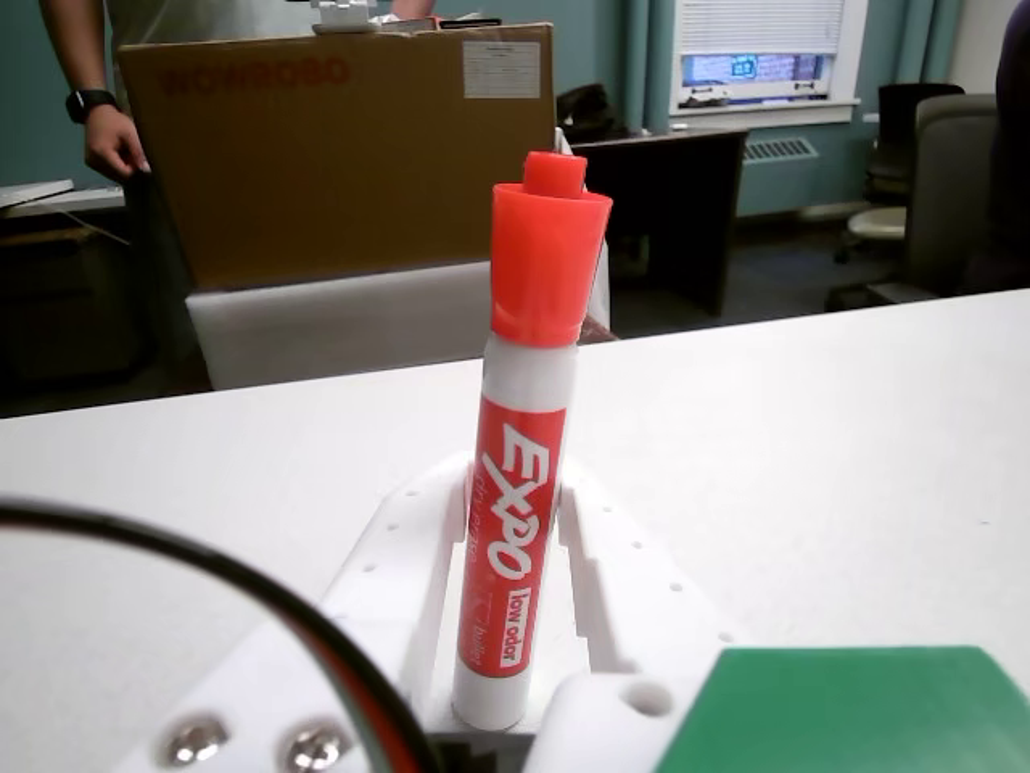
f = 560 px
Operator: What's the distance to the brown cardboard box at pixel (324, 157) from the camera position? A rough figure will do.
Robot: around 21 inches
Operator: Actual length of the brown cardboard box at pixel (324, 157), please. A rough figure will do.
Robot: around 15 inches
